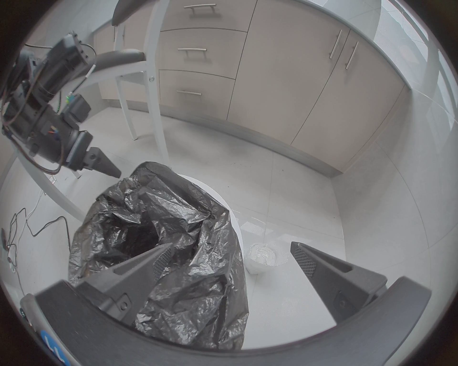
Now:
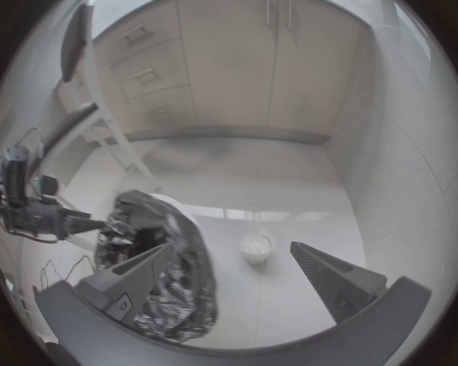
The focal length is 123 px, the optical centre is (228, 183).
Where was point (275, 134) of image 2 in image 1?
[293, 154]
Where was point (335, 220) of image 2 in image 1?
[328, 249]
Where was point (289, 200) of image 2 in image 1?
[294, 220]
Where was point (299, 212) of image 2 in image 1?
[300, 233]
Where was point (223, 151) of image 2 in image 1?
[242, 154]
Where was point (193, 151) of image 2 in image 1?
[212, 144]
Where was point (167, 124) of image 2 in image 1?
[195, 109]
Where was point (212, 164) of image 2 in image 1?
[229, 163]
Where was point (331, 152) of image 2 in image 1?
[337, 187]
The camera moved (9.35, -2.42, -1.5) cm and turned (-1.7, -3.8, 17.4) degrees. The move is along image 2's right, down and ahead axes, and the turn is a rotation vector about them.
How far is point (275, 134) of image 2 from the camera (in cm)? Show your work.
In image 1: (293, 154)
Lens distortion: too large to triangulate
Depth: about 69.9 cm
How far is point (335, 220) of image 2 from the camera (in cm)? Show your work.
In image 1: (328, 249)
Lens distortion: too large to triangulate
Depth: about 40.9 cm
